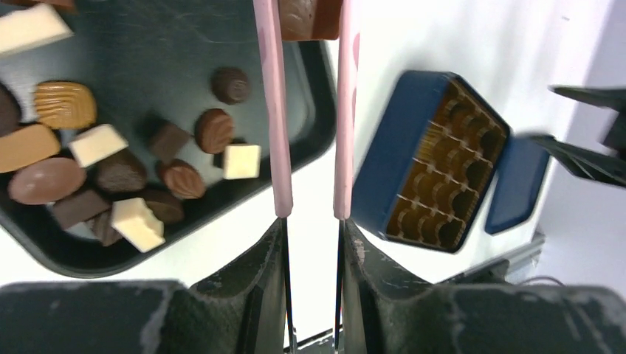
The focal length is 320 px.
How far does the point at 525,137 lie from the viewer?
56.8cm

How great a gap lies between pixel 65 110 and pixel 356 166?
0.838 ft

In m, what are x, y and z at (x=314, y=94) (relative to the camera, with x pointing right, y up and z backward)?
(-0.003, 0.075, -0.286)

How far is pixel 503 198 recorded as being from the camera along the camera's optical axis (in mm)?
588

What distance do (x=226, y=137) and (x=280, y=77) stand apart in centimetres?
14.3

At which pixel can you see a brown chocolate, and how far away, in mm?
(304,16), 119 mm

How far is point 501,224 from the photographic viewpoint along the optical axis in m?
0.622

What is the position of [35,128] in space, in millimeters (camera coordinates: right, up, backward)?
(-157, 28, -176)

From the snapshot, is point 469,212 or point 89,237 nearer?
point 89,237

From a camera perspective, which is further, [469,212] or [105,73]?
[469,212]

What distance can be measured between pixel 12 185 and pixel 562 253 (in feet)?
3.327

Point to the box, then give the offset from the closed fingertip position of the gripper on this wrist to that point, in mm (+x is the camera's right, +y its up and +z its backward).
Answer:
[384,169], offset (72, 27, -183)

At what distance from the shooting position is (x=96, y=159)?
18.7cm

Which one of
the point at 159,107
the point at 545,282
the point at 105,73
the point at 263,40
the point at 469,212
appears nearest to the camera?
the point at 263,40

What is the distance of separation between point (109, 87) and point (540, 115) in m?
0.662

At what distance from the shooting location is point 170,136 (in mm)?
210

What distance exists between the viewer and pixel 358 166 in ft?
1.162

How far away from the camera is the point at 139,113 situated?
21.7 cm

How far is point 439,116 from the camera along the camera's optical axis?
1.103 feet
